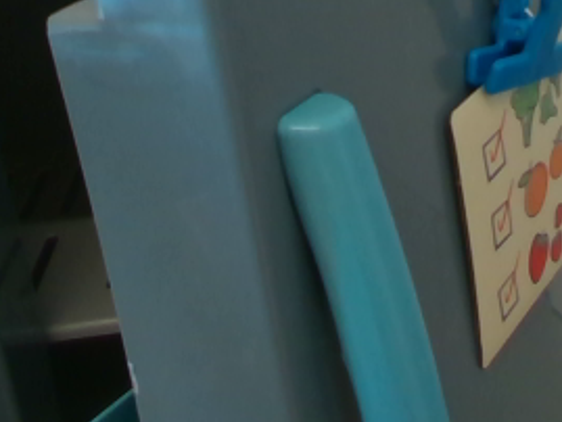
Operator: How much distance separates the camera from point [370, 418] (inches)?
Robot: 10.1
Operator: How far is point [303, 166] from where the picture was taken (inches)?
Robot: 9.3
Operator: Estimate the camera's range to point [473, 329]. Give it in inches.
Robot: 12.8
